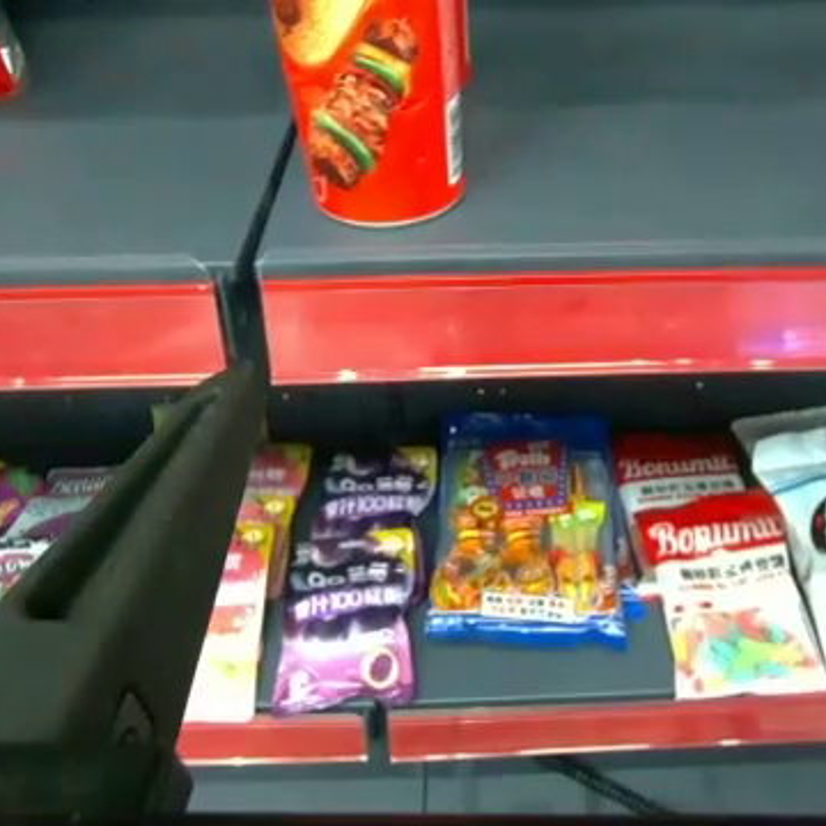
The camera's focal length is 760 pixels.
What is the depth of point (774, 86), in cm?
40.2
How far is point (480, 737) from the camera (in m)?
0.587
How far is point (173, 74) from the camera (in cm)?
41.9
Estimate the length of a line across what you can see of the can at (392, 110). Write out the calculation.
True size ≈ 6.2 cm
Edge pixels: (294, 115), (459, 108)
Apparent size = √((459 - 294)² + (115 - 108)²) = 165 px
